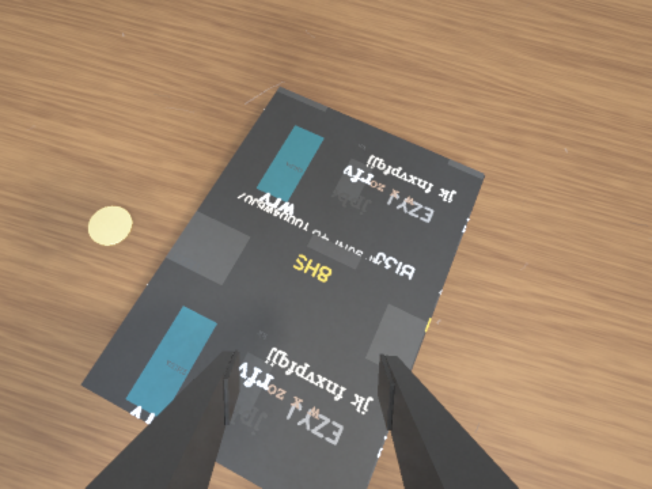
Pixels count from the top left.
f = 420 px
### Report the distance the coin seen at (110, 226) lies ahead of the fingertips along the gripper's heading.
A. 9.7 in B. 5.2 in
B. 5.2 in

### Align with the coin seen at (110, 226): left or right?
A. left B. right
A. left

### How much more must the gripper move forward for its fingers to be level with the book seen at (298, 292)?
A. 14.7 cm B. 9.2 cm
B. 9.2 cm

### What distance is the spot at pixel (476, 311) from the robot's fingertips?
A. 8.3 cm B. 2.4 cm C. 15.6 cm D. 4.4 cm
C. 15.6 cm

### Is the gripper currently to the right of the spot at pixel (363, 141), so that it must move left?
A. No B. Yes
A. No

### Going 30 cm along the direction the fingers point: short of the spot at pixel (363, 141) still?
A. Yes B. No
B. No

